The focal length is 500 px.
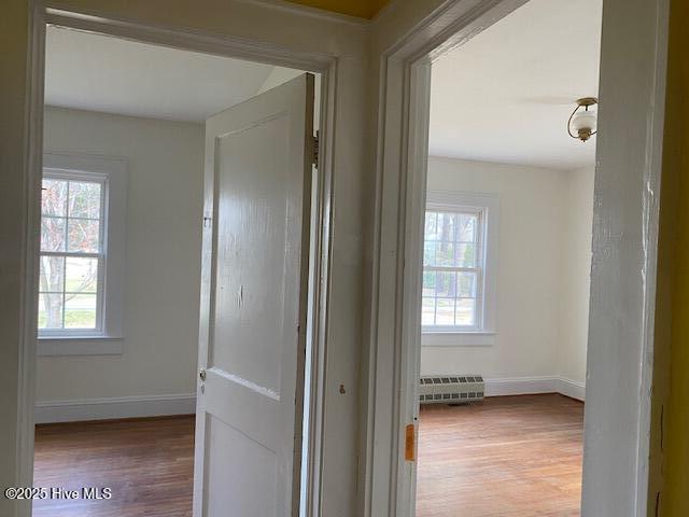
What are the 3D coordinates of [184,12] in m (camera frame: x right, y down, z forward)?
(-0.43, -0.66, 1.32)

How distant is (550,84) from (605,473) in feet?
8.87

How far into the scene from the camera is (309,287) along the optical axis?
1627mm

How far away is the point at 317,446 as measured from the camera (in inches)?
58.9

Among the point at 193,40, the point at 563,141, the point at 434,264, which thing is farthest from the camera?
the point at 434,264

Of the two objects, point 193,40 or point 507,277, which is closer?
point 193,40

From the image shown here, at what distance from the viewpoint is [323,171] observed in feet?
5.02

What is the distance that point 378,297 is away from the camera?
142 centimetres

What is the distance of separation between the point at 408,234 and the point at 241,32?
28.6 inches

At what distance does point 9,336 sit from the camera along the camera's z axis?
1192 mm

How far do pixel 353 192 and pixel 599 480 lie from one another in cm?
98

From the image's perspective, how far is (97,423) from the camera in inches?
156

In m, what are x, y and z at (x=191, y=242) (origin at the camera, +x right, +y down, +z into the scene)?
(-1.33, -0.14, 4.30)

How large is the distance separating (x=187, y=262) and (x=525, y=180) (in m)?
3.53

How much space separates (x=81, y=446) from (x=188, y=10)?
3.28 meters

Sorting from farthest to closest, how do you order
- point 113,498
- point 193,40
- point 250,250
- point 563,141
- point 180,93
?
point 563,141
point 180,93
point 113,498
point 250,250
point 193,40

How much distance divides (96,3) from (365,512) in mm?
1546

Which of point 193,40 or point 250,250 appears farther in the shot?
point 250,250

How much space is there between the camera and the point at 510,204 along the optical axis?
5.22 meters

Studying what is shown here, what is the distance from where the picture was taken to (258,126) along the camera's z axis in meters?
1.82

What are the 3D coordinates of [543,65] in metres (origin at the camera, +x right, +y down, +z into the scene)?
(1.06, -1.03, 2.64)

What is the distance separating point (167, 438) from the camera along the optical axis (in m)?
3.68

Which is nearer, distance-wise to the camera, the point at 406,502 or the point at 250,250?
the point at 406,502
